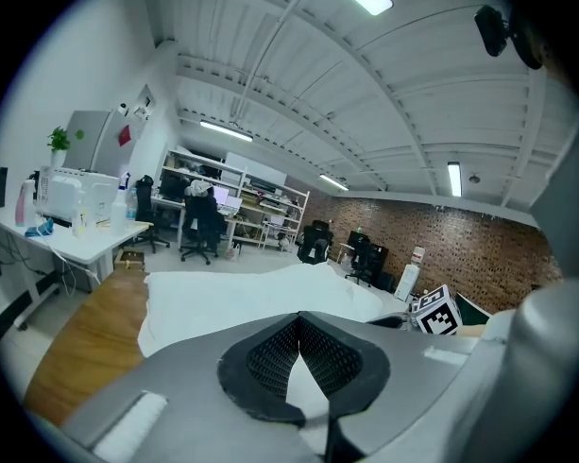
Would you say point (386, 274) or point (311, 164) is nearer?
point (386, 274)

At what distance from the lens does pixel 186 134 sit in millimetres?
2839

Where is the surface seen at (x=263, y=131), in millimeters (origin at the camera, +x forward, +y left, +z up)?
(3019, 641, 2398)

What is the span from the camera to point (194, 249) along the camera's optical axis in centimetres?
206.5

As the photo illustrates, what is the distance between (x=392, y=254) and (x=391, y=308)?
5.465ft

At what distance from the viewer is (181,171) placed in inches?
105.27

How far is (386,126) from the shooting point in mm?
1679

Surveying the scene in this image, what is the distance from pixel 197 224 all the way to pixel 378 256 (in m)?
4.003

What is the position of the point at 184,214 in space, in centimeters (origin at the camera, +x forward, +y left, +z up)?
(218.4, 184.0, 31.9)

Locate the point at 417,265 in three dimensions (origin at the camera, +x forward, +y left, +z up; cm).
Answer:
(255.0, -296.7, -77.5)

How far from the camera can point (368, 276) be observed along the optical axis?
132.44 inches

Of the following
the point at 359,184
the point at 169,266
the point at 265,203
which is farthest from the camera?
the point at 359,184

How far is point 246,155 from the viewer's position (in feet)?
12.146

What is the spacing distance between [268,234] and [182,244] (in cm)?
246.1

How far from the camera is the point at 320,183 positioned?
4.934 metres

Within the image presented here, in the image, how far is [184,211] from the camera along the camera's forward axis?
85.53 inches

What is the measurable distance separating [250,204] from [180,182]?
67.33 inches

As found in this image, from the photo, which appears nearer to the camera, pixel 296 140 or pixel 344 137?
pixel 344 137

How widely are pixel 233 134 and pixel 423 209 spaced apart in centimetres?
476.1

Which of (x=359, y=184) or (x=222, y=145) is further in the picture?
(x=359, y=184)

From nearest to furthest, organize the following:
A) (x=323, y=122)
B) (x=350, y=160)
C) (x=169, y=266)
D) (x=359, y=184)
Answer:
1. (x=169, y=266)
2. (x=323, y=122)
3. (x=350, y=160)
4. (x=359, y=184)

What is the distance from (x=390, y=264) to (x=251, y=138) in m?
4.557

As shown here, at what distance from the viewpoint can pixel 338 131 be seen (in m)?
2.311
